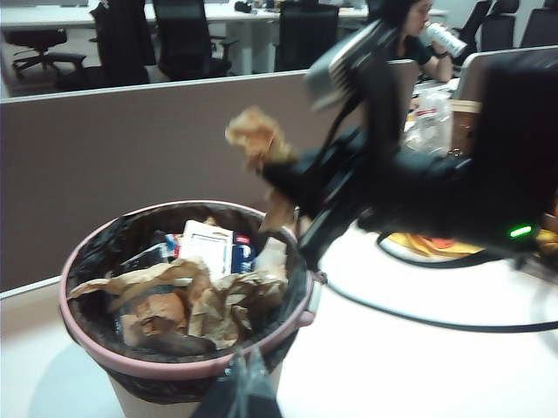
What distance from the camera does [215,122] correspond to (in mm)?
720

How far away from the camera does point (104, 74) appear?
272.4 cm

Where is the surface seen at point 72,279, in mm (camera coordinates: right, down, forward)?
(-207, 68, 385)

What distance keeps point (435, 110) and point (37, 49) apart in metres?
3.28

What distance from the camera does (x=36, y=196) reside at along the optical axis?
616 mm

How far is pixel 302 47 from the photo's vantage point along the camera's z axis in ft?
10.85

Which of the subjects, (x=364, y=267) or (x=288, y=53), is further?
(x=288, y=53)

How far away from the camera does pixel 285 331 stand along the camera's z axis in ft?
1.17

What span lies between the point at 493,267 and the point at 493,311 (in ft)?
0.46

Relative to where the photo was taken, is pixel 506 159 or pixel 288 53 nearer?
pixel 506 159

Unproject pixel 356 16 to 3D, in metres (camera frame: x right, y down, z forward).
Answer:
(0.659, -1.828, 3.761)

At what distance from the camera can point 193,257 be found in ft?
1.20

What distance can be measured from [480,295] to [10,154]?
32.98 inches

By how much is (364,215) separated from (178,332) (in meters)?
0.21

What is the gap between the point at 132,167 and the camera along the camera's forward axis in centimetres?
67.5

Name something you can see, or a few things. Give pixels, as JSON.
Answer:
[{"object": "black cable", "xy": [418, 317]}]

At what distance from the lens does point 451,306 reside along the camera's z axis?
29.39 inches

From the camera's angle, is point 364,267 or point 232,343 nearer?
point 232,343
